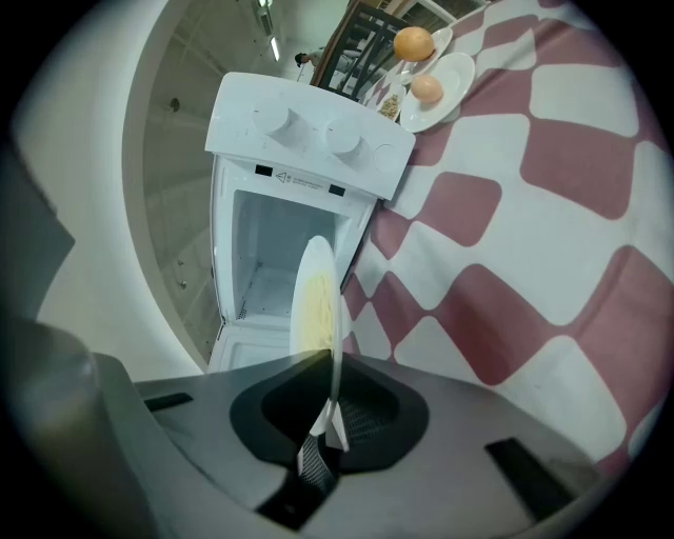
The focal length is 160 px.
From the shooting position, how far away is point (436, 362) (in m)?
0.117

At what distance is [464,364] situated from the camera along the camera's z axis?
9.3cm

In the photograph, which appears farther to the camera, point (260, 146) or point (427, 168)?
point (427, 168)

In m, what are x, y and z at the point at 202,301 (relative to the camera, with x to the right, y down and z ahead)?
(-3.432, 0.858, 3.325)

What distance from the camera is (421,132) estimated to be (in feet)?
0.539

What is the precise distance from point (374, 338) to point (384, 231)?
159mm

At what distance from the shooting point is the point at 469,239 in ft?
0.362

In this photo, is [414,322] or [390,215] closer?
[414,322]

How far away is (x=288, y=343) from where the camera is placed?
0.328 metres

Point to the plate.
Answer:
(315, 316)

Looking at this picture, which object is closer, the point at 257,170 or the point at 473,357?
the point at 473,357

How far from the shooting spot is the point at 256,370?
0.068 meters

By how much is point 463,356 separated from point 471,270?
0.229 ft

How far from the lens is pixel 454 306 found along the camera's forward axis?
0.115m

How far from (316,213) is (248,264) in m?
0.255

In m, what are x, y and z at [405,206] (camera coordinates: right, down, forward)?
(0.091, -0.081, 0.192)

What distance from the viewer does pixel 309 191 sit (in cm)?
20.6

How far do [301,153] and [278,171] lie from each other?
4.9 centimetres
